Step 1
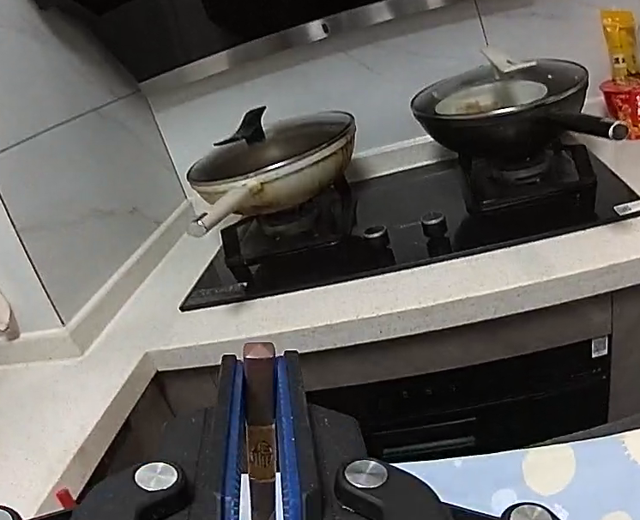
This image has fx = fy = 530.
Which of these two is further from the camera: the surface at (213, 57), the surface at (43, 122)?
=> The farther one is the surface at (213, 57).
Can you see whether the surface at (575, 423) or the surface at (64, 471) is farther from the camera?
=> The surface at (575, 423) is further.
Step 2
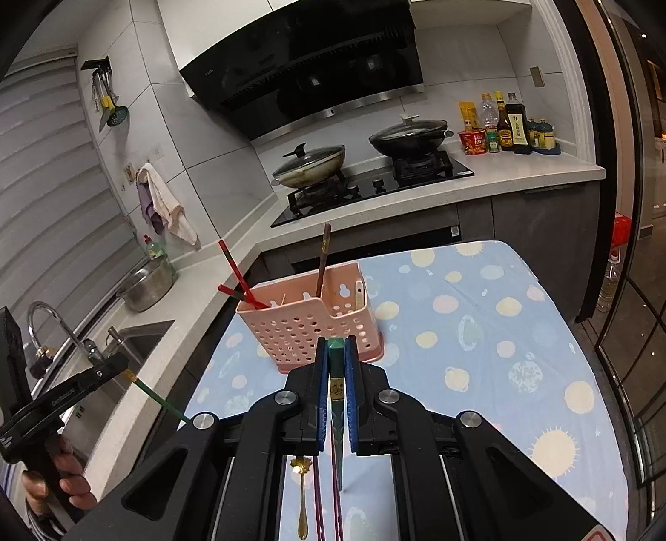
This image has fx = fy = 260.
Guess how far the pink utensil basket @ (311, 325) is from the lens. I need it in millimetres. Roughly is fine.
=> The camera is 353 millimetres from the pink utensil basket @ (311, 325).
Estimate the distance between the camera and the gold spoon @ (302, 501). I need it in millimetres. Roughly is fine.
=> Looks like 225 millimetres.
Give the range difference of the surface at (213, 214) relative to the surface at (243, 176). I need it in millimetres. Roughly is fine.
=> Roughly -237 millimetres.
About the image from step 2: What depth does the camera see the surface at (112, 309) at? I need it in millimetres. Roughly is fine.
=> Maybe 798 millimetres.
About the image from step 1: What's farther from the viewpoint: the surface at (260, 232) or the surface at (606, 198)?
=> The surface at (260, 232) is the farther one.
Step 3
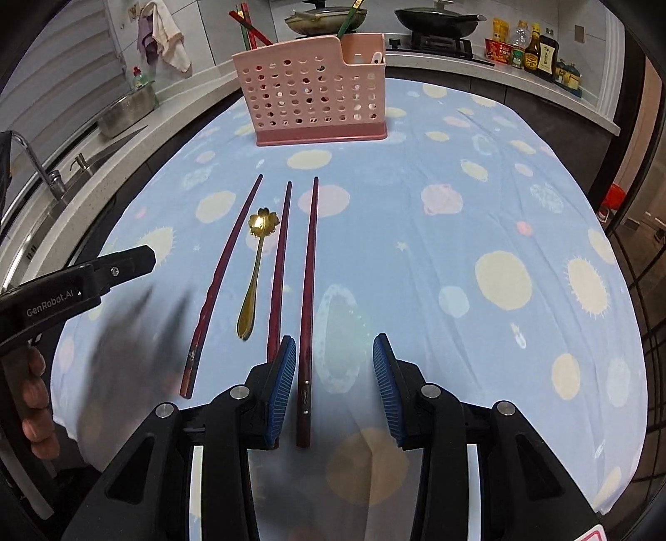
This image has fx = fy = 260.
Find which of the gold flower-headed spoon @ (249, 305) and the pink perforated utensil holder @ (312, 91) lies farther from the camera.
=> The pink perforated utensil holder is farther.
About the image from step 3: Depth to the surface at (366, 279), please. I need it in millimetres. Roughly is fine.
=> Estimated at 181 millimetres.
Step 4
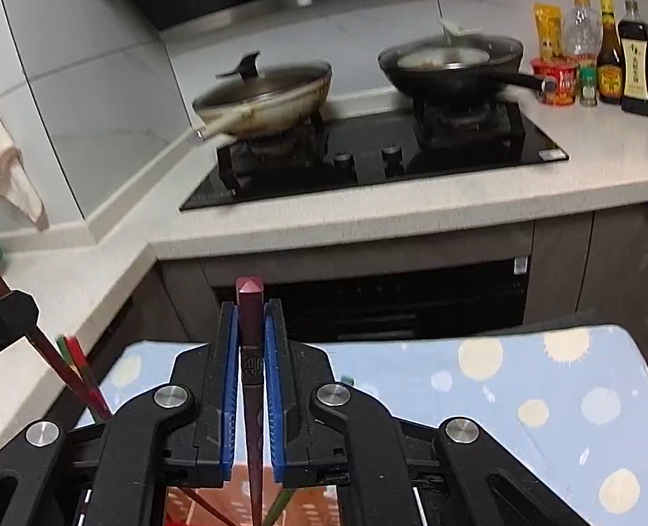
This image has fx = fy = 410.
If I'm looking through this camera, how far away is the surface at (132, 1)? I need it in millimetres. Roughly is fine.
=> Around 837 millimetres.
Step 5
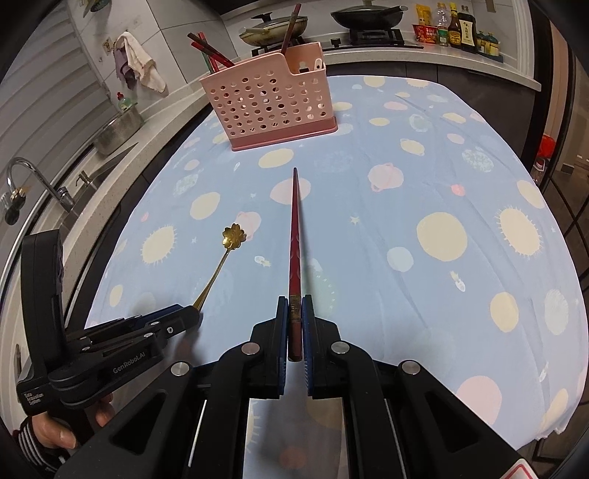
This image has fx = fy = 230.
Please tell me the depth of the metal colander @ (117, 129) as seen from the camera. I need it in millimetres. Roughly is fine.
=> Looks like 590 millimetres.
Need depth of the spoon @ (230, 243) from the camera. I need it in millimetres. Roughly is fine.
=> The spoon @ (230, 243) sits about 230 millimetres away.
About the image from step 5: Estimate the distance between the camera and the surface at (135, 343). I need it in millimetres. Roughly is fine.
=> About 100 millimetres from the camera.
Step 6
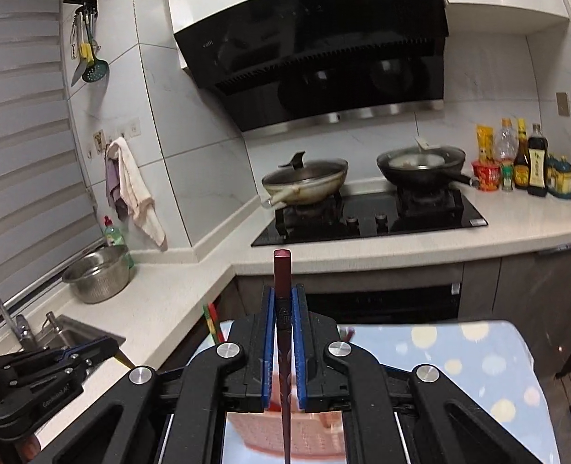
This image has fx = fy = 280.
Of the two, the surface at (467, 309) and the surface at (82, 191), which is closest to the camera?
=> The surface at (467, 309) sits closer.
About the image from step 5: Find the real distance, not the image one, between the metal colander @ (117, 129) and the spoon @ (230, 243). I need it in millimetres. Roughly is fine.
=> Estimated: 847 millimetres.
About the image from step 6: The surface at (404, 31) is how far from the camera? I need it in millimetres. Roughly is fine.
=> Roughly 644 millimetres.
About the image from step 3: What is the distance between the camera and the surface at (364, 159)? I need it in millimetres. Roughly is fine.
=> It's 267 millimetres away.
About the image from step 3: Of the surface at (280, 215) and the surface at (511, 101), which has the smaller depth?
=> It looks like the surface at (280, 215) is nearer.
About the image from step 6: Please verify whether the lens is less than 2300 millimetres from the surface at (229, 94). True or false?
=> true
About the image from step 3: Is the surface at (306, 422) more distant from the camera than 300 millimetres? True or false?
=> false
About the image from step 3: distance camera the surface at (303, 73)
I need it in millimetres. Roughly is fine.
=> About 226 millimetres from the camera.
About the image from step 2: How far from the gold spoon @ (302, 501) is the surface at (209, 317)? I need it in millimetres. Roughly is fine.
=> ~510 millimetres
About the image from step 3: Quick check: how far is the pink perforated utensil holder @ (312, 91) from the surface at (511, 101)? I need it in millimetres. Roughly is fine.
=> Looks like 705 millimetres.
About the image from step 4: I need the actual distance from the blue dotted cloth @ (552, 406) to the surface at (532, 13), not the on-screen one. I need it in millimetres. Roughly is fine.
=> I'd say 1015 millimetres.
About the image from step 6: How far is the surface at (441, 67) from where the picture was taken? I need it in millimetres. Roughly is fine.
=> It's about 787 millimetres away.
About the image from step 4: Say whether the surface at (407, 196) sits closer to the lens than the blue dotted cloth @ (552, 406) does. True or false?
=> false
